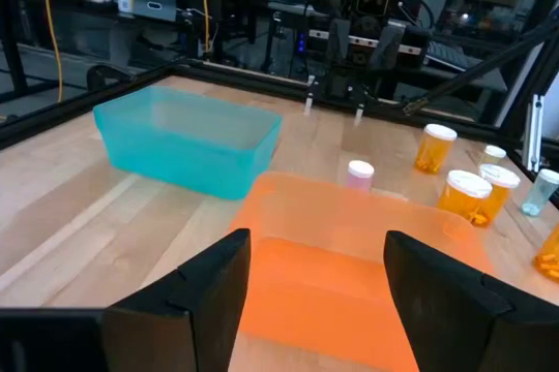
[INFO] approach-axis distance from the fingertips to the orange bin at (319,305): 7.4 centimetres
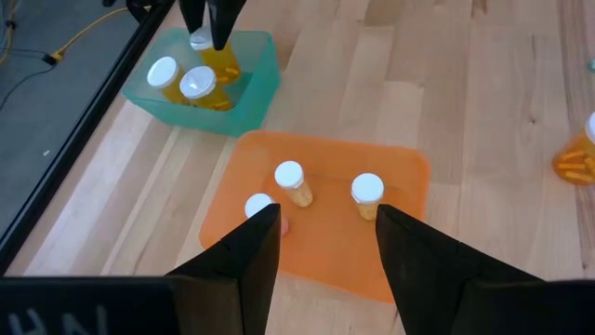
[INFO] approach-axis distance from the fingertips to the round white cap at (199,80): 28.6 centimetres
